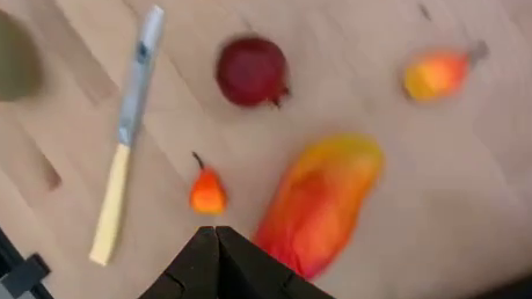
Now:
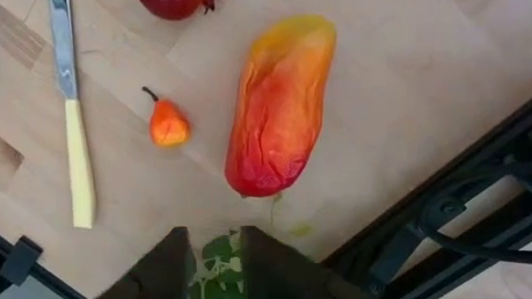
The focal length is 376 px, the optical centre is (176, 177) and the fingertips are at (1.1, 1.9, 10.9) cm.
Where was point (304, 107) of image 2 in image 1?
[340, 218]
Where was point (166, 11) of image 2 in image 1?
[235, 97]
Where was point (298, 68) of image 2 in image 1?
[342, 184]
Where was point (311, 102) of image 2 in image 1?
[347, 215]
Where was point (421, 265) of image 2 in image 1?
out of view
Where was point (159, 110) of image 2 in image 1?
[203, 179]
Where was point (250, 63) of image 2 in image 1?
[300, 164]
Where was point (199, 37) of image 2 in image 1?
[257, 123]
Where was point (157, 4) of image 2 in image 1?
[229, 90]
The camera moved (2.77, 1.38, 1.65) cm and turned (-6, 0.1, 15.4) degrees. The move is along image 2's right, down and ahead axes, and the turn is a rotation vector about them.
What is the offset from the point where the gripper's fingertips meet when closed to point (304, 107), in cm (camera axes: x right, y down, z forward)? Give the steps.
Match in image 1: (340, 218)
Lens distortion: small
Corrected for the turn = (340, 218) rotated by (6, -0.1, -15.4) degrees = (339, 134)
Parallax in x = 339 - 304 = 35 px
Pixels from centre = 339 - 176 = 163 px
Depth = (focal length * move right - pixels from centre * move ahead) / parallax = (376 * 2.77 - 163 * 1.65) / 35 = (1041.52 - 268.95) / 35 = 772.57 / 35 = 22.1 cm
Right of the camera = (x - centre x) * depth / focal length = (304 - 176) * 22.1 / 376 = 7.5 cm
Down from the camera = (y - centre y) * depth / focal length = (107 - 177) * 22.1 / 376 = -4.1 cm
Offset = (right, down, depth) - fingertips = (7.5, -4.1, 22.1) - (1.1, 1.9, 10.9) = (6.4, -6.0, 11.2) cm
Between the fingers? no
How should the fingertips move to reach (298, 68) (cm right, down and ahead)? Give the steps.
Match in image 1: (342, 184)
Lens distortion: small
Corrected for the turn = (342, 184) rotated by (6, -0.1, -15.4) degrees = (333, 100)
Parallax in x = 333 - 298 = 35 px
Pixels from centre = 333 - 176 = 157 px
Depth = (focal length * move right - pixels from centre * move ahead) / parallax = (376 * 2.77 - 157 * 1.65) / 35 = (1041.52 - 259.05) / 35 = 782.47 / 35 = 22.4 cm
Right of the camera = (x - centre x) * depth / focal length = (298 - 176) * 22.4 / 376 = 7.3 cm
Down from the camera = (y - centre y) * depth / focal length = (68 - 177) * 22.4 / 376 = -6.5 cm
Offset = (right, down, depth) - fingertips = (7.3, -6.5, 22.4) - (1.1, 1.9, 10.9) = (6.2, -8.4, 11.5) cm
Between the fingers? no
